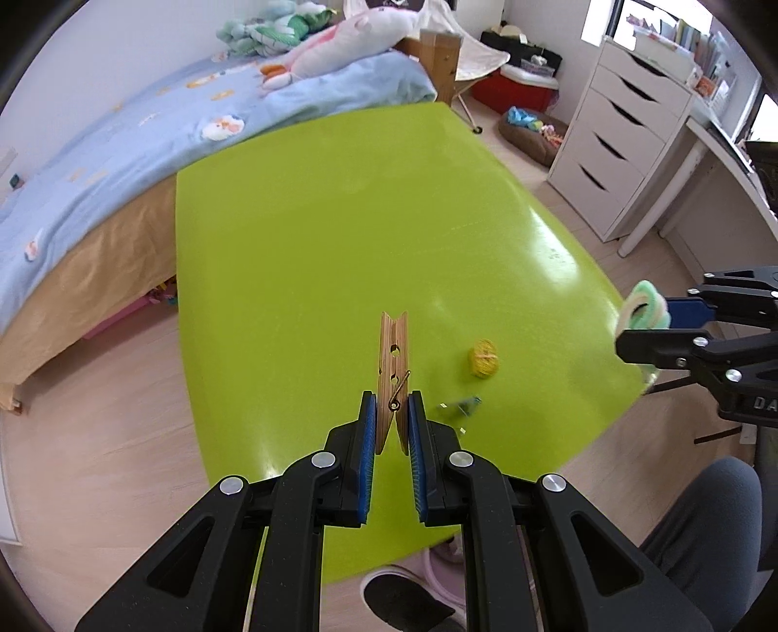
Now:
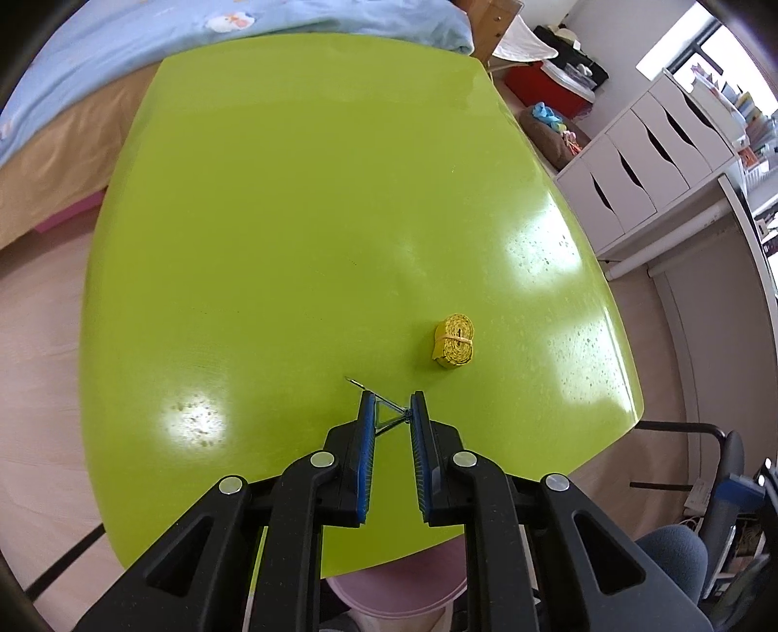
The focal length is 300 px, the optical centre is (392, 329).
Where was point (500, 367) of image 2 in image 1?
[525, 368]
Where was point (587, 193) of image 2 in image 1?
[580, 182]
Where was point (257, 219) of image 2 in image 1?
[322, 307]
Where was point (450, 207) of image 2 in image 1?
[458, 258]
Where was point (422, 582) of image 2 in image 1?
hidden
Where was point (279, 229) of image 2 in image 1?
[341, 311]
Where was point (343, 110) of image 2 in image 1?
[353, 198]
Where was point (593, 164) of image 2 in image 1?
[576, 152]
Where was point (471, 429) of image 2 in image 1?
[513, 418]
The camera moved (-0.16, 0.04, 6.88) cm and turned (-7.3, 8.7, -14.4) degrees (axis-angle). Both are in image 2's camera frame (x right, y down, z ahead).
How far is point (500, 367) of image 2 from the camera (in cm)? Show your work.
Same point in image 1: (525, 368)
Lens distortion: too large to triangulate
Depth ≈ 17.8 cm
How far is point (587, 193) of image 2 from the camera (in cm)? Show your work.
Same point in image 1: (580, 182)
Lens distortion: too large to triangulate
Depth ≈ 80.2 cm
